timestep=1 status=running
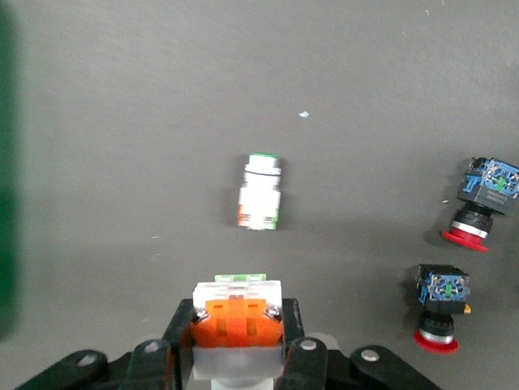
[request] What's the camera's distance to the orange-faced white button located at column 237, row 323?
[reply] 143 mm
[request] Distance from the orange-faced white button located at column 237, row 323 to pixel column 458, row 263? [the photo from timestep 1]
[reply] 276 mm
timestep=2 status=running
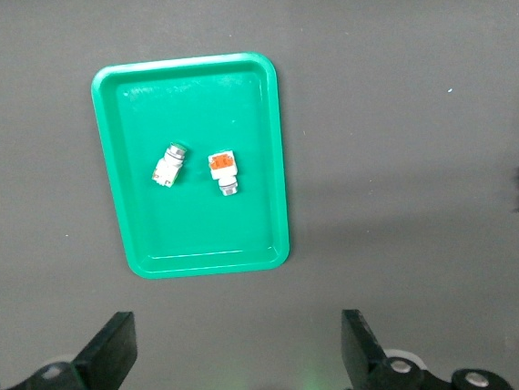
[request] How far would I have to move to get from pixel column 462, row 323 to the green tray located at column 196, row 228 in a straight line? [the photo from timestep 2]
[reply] 512 mm
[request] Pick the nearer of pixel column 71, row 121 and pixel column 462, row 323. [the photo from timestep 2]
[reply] Pixel column 71, row 121
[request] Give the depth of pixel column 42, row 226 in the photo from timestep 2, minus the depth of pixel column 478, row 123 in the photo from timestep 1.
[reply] 275 mm
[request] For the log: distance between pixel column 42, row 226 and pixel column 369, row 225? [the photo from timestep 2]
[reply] 544 mm
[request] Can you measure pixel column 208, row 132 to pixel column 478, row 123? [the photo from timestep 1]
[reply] 239 mm
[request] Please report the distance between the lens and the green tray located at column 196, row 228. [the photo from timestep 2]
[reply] 585 mm
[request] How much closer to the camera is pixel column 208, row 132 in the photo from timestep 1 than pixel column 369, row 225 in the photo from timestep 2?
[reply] 273 mm
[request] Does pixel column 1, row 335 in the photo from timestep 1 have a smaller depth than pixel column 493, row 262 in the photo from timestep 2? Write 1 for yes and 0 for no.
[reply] 1
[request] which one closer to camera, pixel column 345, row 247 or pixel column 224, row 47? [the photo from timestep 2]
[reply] Pixel column 224, row 47
